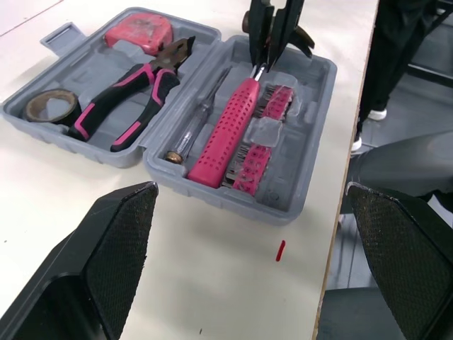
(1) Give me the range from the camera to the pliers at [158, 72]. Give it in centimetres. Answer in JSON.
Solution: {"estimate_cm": 26.0}
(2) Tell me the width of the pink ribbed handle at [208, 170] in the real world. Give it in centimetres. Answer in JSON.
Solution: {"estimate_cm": 2.3}
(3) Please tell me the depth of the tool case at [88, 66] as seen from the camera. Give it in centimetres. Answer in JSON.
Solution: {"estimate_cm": 27.1}
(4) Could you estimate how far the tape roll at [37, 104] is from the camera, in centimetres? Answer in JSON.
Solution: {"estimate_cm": 23.1}
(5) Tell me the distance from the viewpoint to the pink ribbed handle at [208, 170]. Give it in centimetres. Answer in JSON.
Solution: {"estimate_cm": 20.1}
